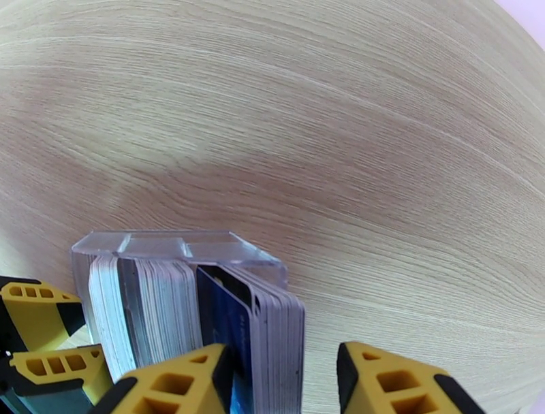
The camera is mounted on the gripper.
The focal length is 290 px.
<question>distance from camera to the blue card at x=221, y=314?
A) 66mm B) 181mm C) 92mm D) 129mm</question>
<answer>C</answer>
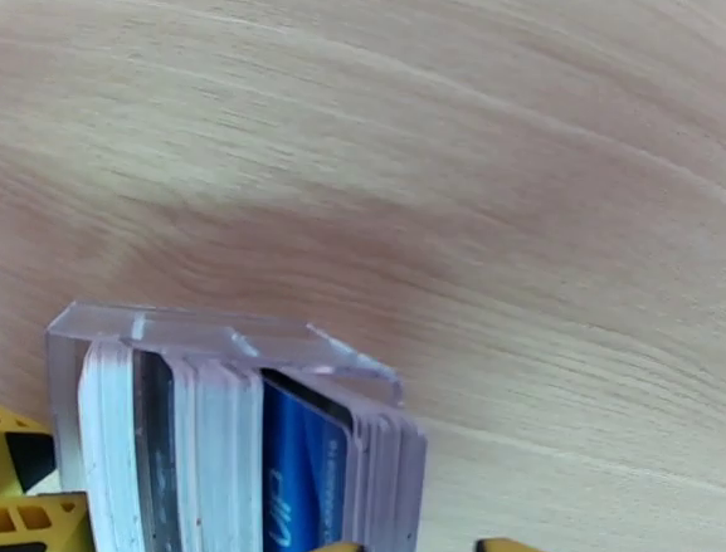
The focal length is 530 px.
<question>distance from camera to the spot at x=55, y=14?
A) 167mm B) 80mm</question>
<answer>A</answer>
